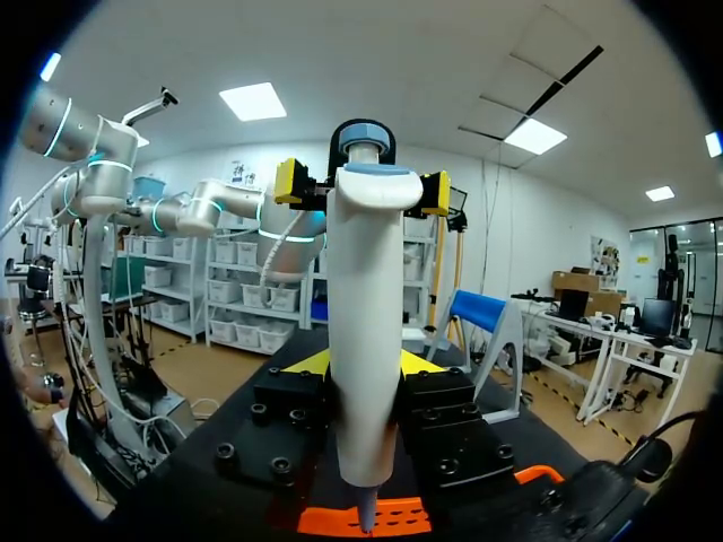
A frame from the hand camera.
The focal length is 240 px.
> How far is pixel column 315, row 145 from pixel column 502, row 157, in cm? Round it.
247cm
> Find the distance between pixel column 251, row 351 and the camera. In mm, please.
2313mm
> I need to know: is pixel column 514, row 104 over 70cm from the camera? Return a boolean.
true
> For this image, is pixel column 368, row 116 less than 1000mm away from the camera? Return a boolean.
false
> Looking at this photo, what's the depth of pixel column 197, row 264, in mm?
2260mm
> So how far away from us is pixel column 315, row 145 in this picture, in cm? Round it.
274cm
